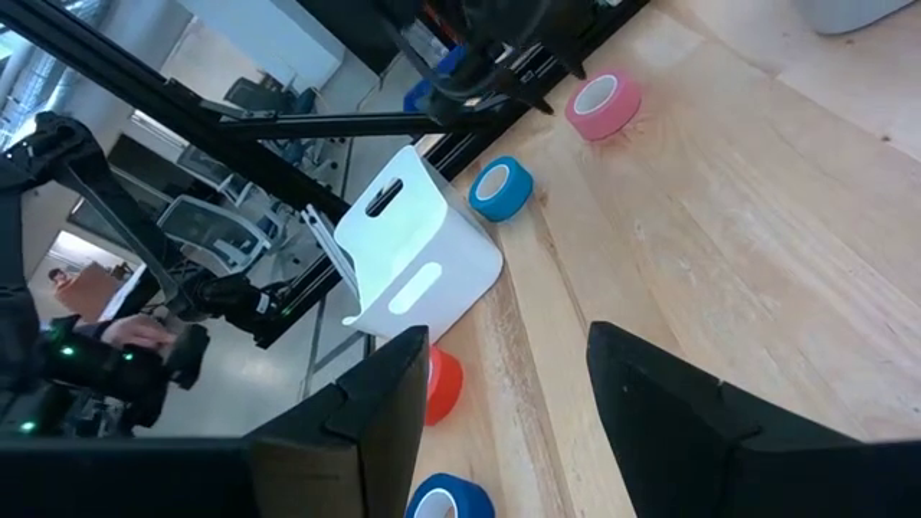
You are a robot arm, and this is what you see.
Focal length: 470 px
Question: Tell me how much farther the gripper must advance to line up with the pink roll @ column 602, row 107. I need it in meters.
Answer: 0.312 m

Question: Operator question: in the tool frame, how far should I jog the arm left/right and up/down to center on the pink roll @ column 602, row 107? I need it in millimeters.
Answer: right: 105 mm, then up: 40 mm

